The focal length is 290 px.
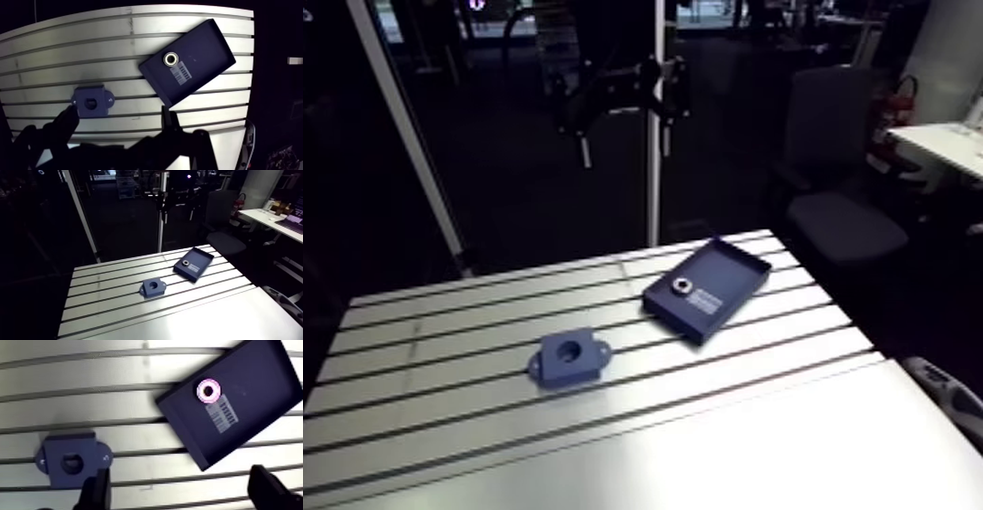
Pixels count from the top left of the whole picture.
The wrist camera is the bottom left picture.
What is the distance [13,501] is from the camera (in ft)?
1.420

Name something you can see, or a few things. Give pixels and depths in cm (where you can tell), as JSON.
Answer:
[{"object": "shallow dark-blue rectangular tray", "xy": [259, 374], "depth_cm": 42.2}, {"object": "dark-blue block housing", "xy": [70, 458], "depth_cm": 42.3}, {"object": "small silver ring bearing", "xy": [211, 390]}, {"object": "white printed label", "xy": [227, 414], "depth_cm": 43.0}]

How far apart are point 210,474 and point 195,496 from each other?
0.151 ft

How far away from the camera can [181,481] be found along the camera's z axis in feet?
1.510

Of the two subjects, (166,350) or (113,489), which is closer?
(166,350)

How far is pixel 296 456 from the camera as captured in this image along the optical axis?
0.475 meters

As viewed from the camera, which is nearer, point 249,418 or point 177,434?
point 177,434

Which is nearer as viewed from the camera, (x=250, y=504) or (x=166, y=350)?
(x=166, y=350)

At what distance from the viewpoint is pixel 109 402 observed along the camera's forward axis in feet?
1.347

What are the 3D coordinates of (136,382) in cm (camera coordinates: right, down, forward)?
(-2.0, -6.0, 40.7)

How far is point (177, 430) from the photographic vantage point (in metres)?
0.401

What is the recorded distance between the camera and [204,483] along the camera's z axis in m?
0.464

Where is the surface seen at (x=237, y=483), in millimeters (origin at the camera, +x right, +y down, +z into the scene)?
(148, 99, 473)

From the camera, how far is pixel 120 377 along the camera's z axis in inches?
15.85

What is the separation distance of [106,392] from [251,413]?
225mm

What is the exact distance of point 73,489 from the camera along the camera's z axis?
443 millimetres

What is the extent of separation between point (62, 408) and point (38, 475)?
0.379 feet

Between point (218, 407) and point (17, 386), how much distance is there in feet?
0.981
